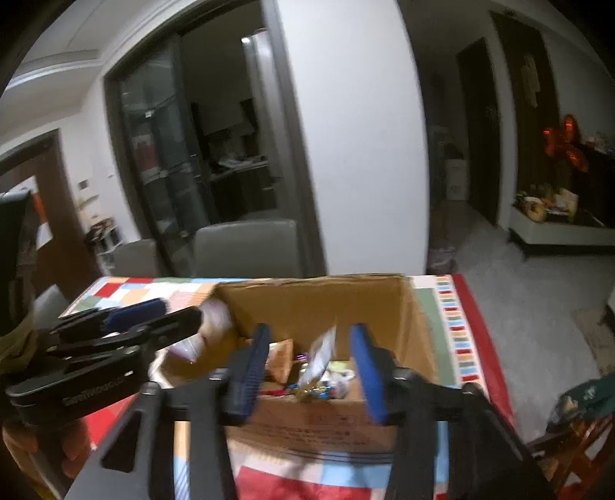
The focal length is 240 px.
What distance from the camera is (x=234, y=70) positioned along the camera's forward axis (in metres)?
2.453

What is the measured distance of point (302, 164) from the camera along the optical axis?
1.147 m

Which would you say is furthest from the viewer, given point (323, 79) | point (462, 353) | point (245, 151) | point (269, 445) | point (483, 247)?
point (245, 151)

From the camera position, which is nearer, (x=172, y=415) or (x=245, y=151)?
(x=172, y=415)

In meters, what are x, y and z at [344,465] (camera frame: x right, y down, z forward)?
(0.037, 0.229, 0.196)

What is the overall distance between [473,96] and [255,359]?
10.796 ft

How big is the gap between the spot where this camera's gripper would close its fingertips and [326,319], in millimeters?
166

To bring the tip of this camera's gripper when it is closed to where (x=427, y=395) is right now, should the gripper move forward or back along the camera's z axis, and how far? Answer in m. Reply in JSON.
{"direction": "back", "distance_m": 0.065}

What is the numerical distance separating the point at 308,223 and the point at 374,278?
3.639ft

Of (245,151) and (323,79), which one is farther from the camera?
(245,151)

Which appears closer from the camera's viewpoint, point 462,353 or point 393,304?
point 393,304

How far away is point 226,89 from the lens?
2.664m

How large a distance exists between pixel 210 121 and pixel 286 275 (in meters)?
3.604

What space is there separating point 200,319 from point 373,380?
4.68 inches

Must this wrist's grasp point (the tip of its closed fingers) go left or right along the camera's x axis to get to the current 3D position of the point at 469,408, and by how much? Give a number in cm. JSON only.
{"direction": "right", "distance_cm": 5.5}

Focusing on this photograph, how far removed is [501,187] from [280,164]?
7.137ft

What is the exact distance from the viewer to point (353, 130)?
99.7 cm

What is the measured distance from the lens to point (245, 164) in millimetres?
3191

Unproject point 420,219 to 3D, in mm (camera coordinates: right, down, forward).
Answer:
(584, -246, 1164)

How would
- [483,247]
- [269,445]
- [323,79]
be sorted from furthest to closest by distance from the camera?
1. [483,247]
2. [323,79]
3. [269,445]

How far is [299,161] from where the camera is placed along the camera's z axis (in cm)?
114.2

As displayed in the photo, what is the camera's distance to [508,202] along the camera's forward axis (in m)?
1.658

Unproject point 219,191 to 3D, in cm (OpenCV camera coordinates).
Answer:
(-129.9, -104.0, 306.5)

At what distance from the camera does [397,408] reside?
0.067 m

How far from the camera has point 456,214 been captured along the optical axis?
2432 millimetres

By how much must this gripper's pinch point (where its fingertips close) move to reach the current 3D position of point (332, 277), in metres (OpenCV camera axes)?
(0.022, -0.022, 0.135)

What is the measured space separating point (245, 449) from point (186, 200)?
5.560 ft
